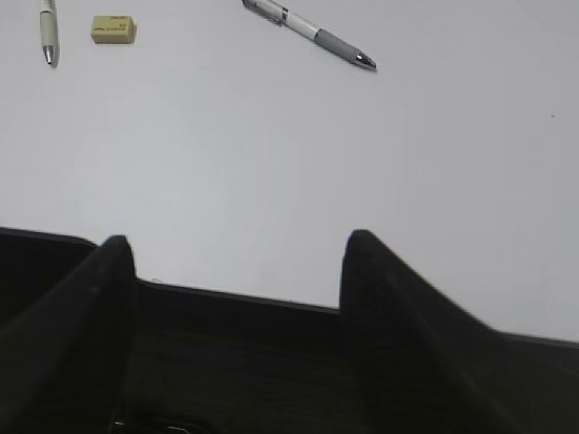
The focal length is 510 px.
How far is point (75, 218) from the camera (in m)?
0.365
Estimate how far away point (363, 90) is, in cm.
39.5
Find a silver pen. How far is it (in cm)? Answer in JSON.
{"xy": [255, 1], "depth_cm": 43.7}
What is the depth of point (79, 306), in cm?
8.6
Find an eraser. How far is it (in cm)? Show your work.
Position in the image: (110, 29)
Opposite edges: (91, 29), (135, 29)
Size in the image = 135 − 91 = 44 px
Physical size ≈ 3.5 cm
Distance = focal length × physical size ÷ size in the image = 510 × 3.5 ÷ 44 = 40.6 cm
